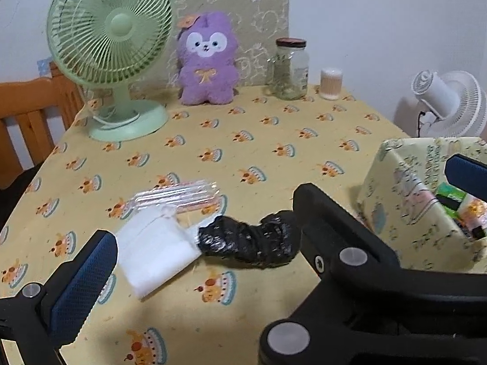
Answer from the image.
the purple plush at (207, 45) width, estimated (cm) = 13
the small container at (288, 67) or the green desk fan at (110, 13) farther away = small container
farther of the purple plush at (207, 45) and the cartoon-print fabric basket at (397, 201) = purple plush
